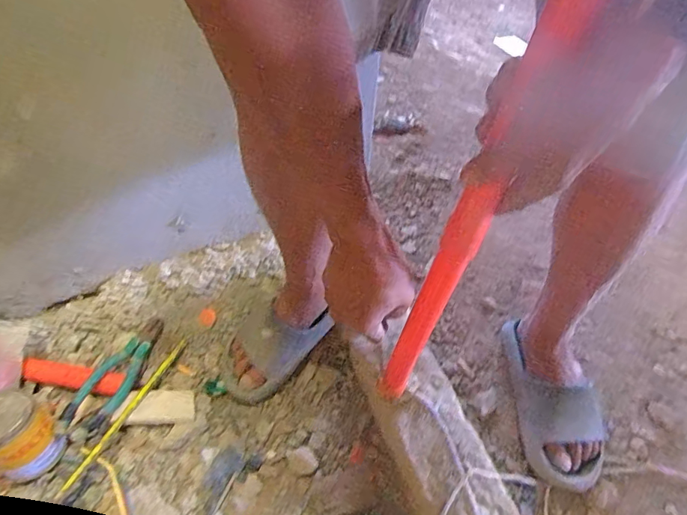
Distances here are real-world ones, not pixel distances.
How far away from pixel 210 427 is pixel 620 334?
72.2 cm

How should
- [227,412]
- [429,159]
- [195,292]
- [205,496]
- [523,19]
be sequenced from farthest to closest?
[523,19] > [429,159] > [195,292] > [227,412] > [205,496]

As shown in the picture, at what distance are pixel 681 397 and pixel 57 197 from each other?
1020 mm

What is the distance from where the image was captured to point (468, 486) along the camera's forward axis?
57.6 cm

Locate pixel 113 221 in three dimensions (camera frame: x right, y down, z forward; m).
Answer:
(-0.363, -0.057, 0.742)

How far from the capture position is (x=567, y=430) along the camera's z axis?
2.178 feet

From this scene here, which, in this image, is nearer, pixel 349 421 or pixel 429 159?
pixel 349 421

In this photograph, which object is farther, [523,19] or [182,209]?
[523,19]

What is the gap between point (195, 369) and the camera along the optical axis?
75.8 cm

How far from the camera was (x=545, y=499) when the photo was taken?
65.3 cm

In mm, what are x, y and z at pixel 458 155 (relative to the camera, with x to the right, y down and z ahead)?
(295, -261, 1176)

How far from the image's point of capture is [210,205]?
77.4 centimetres

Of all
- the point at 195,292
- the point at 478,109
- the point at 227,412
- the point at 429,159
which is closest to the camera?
the point at 227,412

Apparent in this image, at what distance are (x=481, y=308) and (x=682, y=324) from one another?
36.8 cm

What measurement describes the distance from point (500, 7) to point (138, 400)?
6.771 ft

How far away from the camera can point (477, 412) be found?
2.345 ft

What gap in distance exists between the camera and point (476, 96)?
56.73 inches

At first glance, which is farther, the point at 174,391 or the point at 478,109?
the point at 478,109

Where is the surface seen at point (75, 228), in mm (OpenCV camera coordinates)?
(-416, -45, 732)

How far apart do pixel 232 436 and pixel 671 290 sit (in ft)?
2.846

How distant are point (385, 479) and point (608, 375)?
0.427 meters

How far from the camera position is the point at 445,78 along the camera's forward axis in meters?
1.421

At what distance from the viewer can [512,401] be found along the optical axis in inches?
28.54
